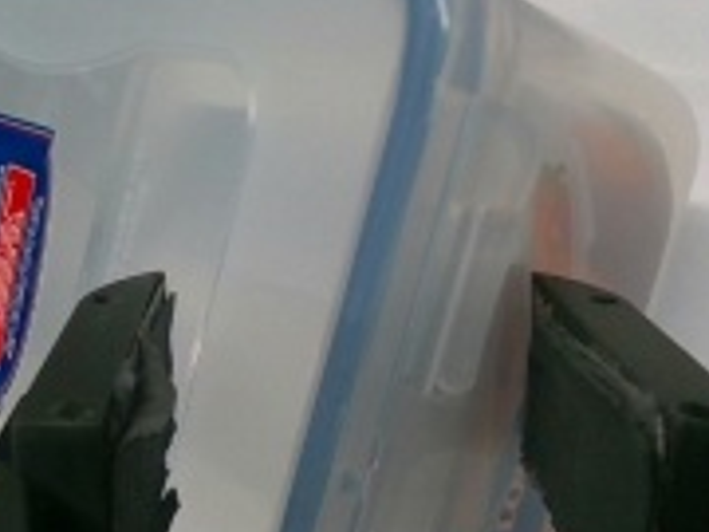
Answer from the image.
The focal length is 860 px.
how about the spot at (695, 108), is it farther than 0.09 metres from the camera
Yes or no? Answer: yes
Please identify which of the spot at (376, 372) and the spot at (612, 5) is nearest the camera. Answer: spot at (376, 372)
Which lies at a shorter distance from the camera: the spot at (577, 1) or the spot at (675, 108)? Answer: spot at (675, 108)
what is distance of the spot at (671, 250) to the camera
Measure in m. Number only. Answer: 0.167
I need the actual distance from the spot at (376, 372) to the spot at (695, 108), not the on-screen one. Measure in m. Number only. Answer: 0.121
